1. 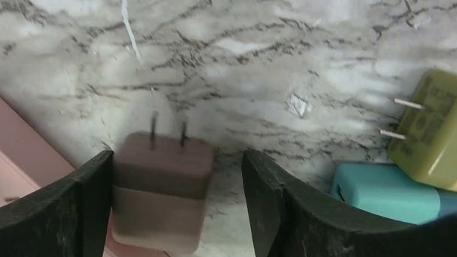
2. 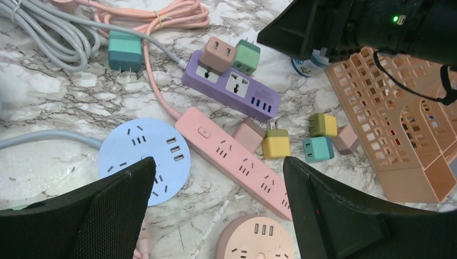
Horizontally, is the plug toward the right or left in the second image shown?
left
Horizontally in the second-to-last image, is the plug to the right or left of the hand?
right
